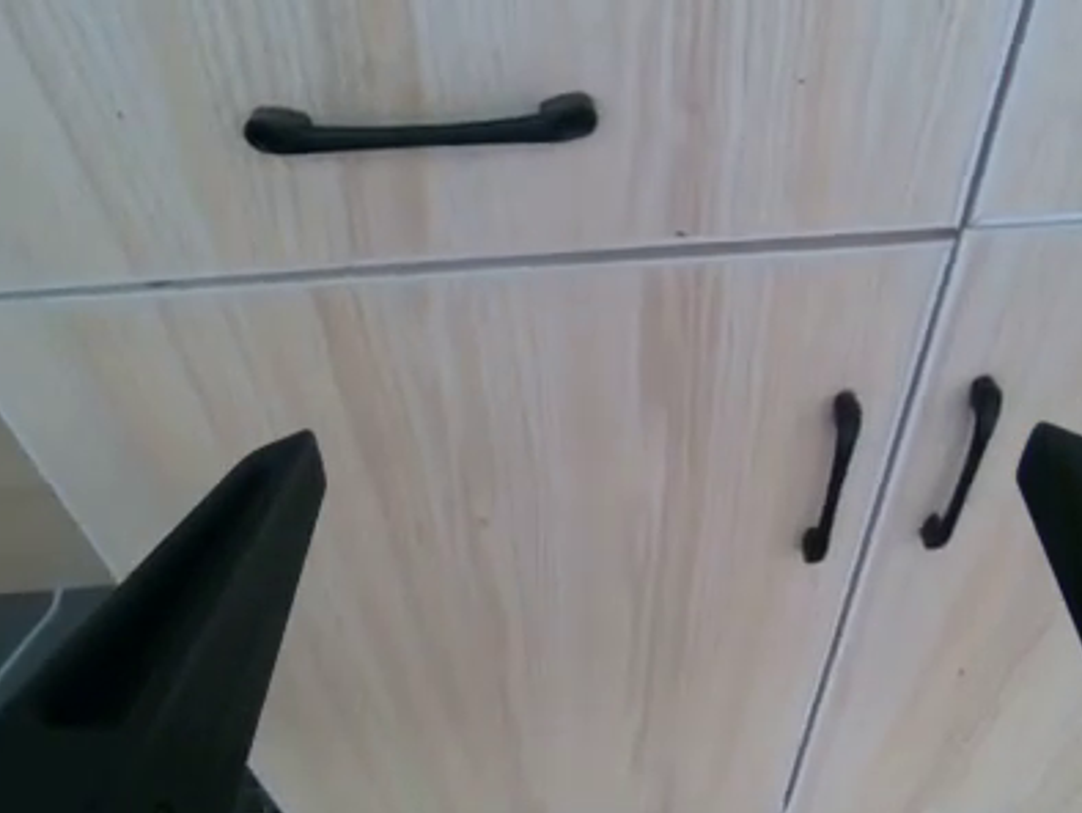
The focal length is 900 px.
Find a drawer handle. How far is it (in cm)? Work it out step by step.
Location: (418, 124)
Opposite edges: (243, 134), (596, 116)
Size in the image = √((596 - 243)² + (134 - 116)²) = 353 px
True size ≈ 13.2 cm
Depth = focal length · true size / size in the image = 900 · 13.2 / 353 = 33.7 cm
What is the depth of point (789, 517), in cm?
56.7
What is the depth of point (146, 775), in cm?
7.4
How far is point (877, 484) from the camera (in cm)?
55.2
